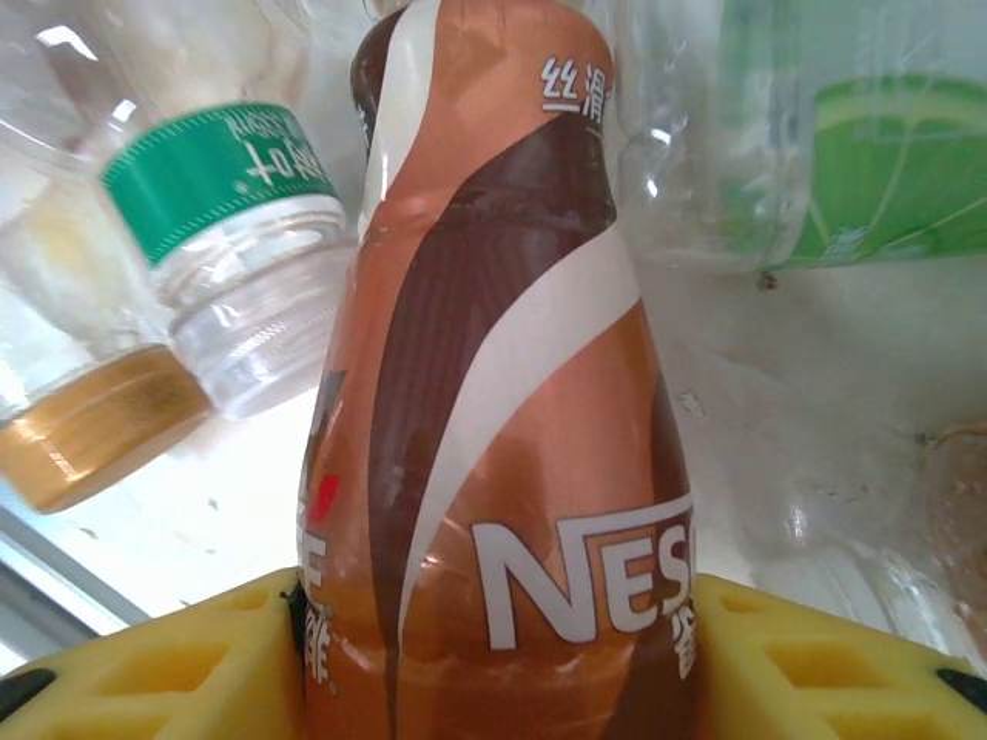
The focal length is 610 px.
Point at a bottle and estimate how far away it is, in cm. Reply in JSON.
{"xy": [495, 500], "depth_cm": 6.2}
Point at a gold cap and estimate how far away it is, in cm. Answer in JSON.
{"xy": [108, 423], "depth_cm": 11.7}
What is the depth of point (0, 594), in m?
0.175
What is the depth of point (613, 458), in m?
0.066
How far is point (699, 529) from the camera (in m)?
0.142
